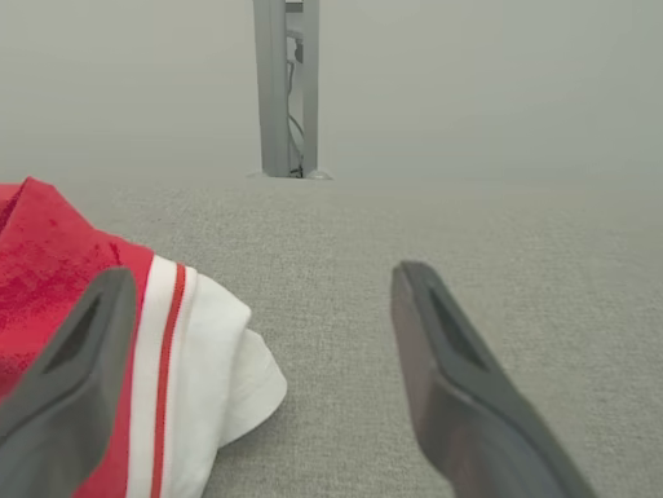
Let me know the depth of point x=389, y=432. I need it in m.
0.263 m

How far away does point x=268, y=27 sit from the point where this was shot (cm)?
71.1 cm

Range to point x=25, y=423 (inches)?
2.8 in

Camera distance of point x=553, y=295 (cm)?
35.1 cm

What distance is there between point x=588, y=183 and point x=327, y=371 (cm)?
58.1 cm

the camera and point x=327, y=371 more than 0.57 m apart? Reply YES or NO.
NO

